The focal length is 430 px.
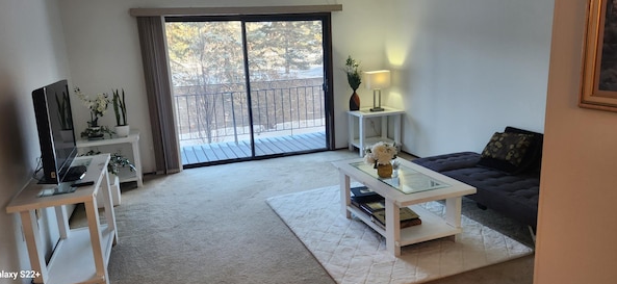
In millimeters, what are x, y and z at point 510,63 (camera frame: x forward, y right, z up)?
(3955, 1830, 707)

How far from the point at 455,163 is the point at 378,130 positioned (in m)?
2.24

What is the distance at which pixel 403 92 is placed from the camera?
5648 mm

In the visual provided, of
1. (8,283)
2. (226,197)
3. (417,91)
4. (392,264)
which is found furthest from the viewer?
(417,91)

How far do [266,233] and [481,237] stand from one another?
159 cm

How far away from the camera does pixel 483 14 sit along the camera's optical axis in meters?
4.19

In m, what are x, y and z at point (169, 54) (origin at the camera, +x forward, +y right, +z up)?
(5.07, -1.63, 1.02)

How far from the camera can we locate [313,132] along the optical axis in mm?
6662

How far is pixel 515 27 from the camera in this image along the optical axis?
3.84m

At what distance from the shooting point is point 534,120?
12.4 ft

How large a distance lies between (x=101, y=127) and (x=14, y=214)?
7.41 feet

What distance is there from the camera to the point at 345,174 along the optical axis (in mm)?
3483

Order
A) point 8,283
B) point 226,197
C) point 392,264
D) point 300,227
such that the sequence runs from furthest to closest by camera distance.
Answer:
point 226,197, point 300,227, point 392,264, point 8,283

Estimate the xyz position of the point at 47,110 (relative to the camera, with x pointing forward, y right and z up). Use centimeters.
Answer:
(235, -142, 17)

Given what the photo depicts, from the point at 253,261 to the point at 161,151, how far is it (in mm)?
2644

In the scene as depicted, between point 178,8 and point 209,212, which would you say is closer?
point 209,212

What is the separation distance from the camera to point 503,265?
2.77 metres

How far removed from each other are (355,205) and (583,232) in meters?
2.03

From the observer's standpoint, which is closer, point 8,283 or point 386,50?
point 8,283

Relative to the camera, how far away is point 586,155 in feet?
4.99

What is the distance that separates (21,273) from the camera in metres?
2.45

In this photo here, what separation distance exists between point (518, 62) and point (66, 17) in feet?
14.8

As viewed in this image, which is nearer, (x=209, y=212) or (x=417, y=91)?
(x=209, y=212)
